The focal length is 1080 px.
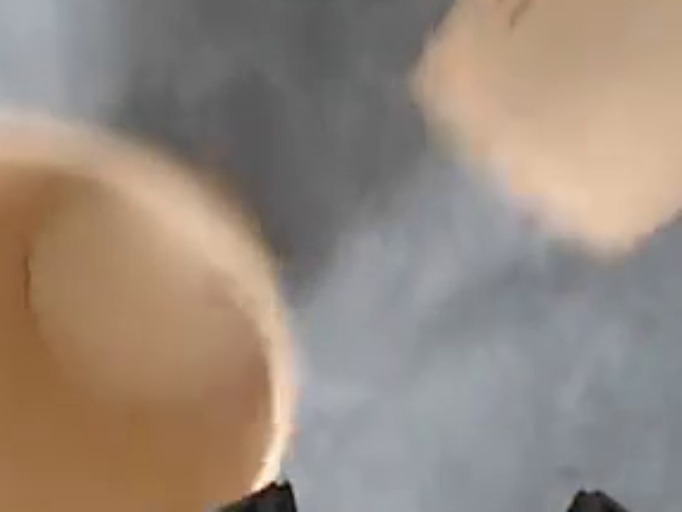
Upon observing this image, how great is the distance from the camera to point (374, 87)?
0.224m

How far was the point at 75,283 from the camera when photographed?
236 mm

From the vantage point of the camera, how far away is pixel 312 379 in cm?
23.5

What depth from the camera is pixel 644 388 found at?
22.9cm

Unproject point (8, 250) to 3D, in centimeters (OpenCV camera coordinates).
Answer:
(-6.9, -0.1, 22.7)

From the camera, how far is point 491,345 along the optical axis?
23.0 centimetres

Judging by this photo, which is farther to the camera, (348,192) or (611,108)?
(348,192)

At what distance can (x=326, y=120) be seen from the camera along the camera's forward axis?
8.89 inches

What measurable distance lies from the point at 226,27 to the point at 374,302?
64 millimetres

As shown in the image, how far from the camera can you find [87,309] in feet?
0.776

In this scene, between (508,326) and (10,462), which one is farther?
(508,326)

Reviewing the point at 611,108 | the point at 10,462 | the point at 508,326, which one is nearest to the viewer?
the point at 611,108

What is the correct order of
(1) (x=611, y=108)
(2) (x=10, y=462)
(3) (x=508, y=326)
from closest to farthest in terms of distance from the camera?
(1) (x=611, y=108) < (2) (x=10, y=462) < (3) (x=508, y=326)

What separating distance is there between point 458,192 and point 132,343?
3.07 inches

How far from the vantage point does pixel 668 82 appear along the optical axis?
0.532 ft

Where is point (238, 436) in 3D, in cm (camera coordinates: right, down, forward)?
(-2.1, 3.7, 21.7)

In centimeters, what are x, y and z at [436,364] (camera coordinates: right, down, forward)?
(2.1, 2.4, 23.2)

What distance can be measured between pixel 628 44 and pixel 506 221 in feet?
0.226

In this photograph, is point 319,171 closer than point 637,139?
No

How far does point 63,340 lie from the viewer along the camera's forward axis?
9.39 inches

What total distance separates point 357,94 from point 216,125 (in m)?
0.030

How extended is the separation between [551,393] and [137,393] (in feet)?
0.299
